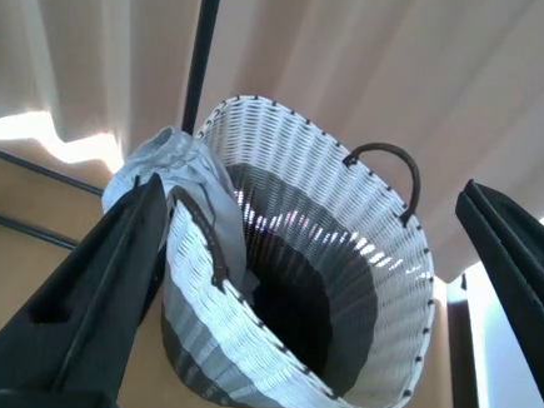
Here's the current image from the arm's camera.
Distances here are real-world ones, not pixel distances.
The direct distance between the spot at <314, 384> and the spot at <333, 232> works out to 37 cm.
With the spot at <282, 383> set to zero depth, the spot at <518, 110> sits at 27 cm.
Comparing the spot at <158, 23> with the spot at <314, 384>, the object at greater depth is the spot at <158, 23>.
Measured from the camera, the spot at <293, 227> is 85 cm away.
The vector from the spot at <518, 110> to the spot at <293, 227> has a length of 49 cm.
From the viewpoint of this photo, the spot at <333, 232> is 77 cm away.
